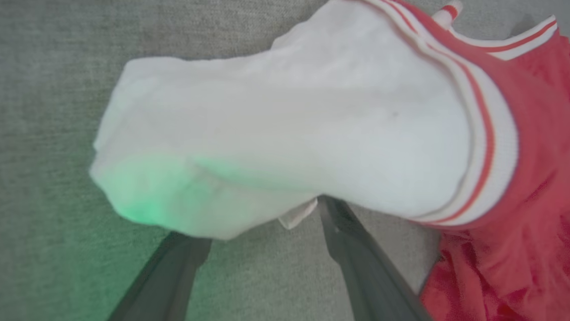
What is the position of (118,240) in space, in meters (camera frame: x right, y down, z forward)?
(-0.060, 0.029, 0.084)

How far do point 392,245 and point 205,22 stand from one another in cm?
14.7

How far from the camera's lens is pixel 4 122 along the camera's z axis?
0.229 feet

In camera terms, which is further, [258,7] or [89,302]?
[258,7]

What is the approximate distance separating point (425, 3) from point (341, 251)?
160 mm

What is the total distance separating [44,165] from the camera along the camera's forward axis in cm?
7.5

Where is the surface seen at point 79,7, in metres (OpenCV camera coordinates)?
(-0.070, -0.053, 0.078)

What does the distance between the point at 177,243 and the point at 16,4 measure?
0.308ft

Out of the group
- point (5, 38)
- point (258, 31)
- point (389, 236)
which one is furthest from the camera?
point (389, 236)

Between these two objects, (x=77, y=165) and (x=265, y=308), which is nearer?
(x=77, y=165)

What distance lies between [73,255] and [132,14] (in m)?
0.088

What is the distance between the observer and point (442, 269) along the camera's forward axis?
0.512ft

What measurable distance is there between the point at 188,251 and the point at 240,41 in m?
0.083

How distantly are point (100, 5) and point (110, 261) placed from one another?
9.1 cm

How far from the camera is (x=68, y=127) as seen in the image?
77mm

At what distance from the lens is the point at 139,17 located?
0.284 feet

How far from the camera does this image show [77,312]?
0.261 feet

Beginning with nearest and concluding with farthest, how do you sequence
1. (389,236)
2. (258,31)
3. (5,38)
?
(5,38)
(258,31)
(389,236)

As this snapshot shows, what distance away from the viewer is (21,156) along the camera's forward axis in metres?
0.072

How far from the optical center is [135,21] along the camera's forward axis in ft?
0.282

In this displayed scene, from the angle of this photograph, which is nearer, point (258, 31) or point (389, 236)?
point (258, 31)

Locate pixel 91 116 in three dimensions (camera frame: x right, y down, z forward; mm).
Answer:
(-66, -15, 80)

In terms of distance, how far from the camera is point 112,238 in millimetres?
84
